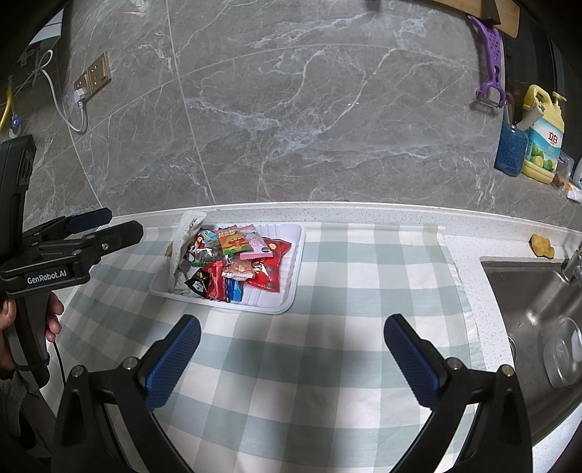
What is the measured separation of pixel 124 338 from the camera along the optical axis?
302mm

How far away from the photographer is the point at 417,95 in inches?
9.94

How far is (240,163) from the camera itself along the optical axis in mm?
399

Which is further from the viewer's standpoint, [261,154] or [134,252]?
[134,252]

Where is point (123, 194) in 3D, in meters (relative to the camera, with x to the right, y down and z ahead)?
(-0.480, -0.159, 0.489)

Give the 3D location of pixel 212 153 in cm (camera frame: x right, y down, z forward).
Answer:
(-15.5, -19.1, 38.8)

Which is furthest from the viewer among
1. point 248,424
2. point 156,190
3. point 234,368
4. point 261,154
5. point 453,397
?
point 156,190

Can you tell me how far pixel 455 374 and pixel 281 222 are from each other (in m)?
0.41

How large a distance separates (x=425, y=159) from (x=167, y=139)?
0.51 metres

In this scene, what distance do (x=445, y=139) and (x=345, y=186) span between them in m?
0.22

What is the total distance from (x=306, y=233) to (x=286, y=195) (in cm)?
8.6

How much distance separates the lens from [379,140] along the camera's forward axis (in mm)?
325

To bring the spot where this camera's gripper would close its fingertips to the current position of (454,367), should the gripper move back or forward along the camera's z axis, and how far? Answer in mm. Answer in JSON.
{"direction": "back", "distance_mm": 73}

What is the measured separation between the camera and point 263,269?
339 mm

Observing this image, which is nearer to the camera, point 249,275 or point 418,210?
point 249,275

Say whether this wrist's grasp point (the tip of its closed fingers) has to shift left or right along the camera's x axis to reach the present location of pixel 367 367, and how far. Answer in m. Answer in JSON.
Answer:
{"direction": "right", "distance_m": 0.096}

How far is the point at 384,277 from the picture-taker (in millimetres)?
348

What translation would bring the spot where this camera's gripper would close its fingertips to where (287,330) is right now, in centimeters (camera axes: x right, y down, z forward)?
(-0.7, 7.6, 17.2)

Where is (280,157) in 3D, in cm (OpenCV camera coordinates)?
(-2.0, -16.9, 38.0)

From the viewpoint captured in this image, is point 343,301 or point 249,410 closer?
point 249,410

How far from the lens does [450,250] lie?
14.55 inches

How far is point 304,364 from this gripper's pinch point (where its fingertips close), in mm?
173

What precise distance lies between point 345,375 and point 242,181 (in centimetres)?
38.5

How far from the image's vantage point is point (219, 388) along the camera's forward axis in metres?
0.24

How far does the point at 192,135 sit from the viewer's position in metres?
0.36

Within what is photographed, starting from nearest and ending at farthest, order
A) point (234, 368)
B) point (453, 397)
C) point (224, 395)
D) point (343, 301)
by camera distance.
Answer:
point (453, 397), point (224, 395), point (234, 368), point (343, 301)

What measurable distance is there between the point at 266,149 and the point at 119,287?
445mm
